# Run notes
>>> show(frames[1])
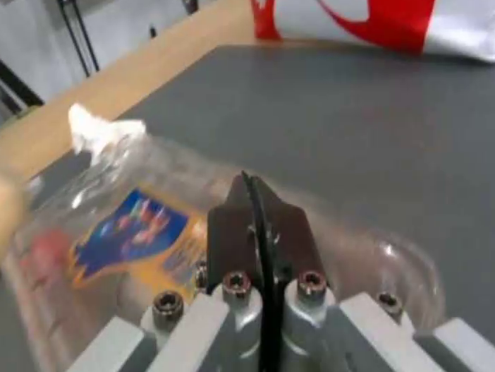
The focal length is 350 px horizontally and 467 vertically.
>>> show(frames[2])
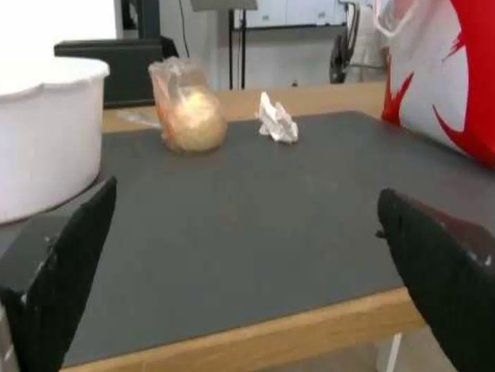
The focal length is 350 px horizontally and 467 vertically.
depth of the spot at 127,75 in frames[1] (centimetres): 54
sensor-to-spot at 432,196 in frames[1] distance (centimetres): 18
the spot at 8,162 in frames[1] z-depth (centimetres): 42
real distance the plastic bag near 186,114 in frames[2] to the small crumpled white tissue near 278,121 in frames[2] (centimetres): 13
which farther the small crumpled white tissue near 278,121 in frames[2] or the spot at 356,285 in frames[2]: small crumpled white tissue near 278,121 in frames[2]
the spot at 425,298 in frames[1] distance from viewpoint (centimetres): 14
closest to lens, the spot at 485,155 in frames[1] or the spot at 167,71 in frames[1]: spot at 485,155 in frames[1]
